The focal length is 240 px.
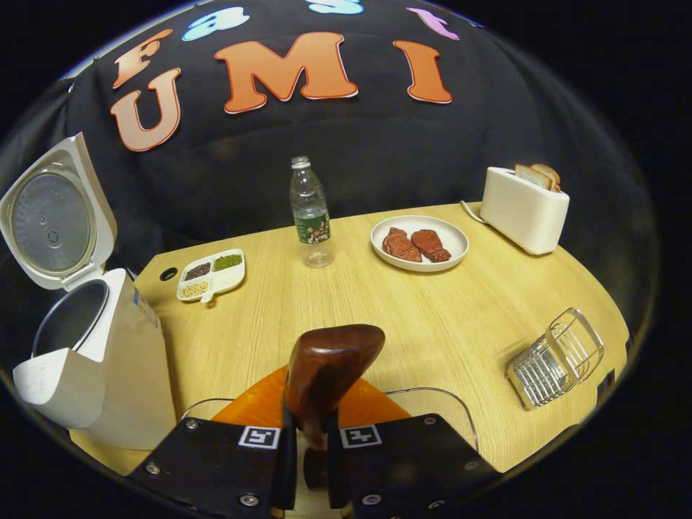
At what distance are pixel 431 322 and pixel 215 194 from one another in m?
0.683

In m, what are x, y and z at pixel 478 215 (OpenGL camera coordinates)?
(0.403, 0.148, -0.598)

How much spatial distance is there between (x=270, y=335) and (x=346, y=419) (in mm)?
274

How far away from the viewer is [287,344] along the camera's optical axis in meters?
0.303

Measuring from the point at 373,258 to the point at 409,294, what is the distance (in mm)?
132

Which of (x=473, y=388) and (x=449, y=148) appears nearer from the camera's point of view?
(x=473, y=388)

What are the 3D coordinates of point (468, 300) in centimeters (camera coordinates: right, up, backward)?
(20.3, -7.2, -33.5)

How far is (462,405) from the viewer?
19.0cm

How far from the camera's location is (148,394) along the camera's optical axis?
0.143 meters

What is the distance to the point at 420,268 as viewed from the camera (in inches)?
15.76

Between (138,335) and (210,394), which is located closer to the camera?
(138,335)

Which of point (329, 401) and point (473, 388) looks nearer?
point (329, 401)

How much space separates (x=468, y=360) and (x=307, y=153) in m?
0.646

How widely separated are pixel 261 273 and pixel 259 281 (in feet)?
0.096

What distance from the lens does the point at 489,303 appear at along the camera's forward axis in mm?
319

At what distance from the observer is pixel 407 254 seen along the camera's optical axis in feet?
1.439

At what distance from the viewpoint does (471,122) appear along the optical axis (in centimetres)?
55.3

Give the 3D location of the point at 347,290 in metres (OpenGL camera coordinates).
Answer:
(0.003, -0.061, -0.395)

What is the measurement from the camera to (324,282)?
0.422 m

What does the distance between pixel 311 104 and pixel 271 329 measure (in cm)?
62.6

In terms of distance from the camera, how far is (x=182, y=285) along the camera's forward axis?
0.437 metres

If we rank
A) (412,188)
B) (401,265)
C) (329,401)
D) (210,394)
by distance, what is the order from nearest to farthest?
(329,401) → (210,394) → (401,265) → (412,188)

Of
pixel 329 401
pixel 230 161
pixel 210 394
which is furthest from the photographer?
pixel 230 161
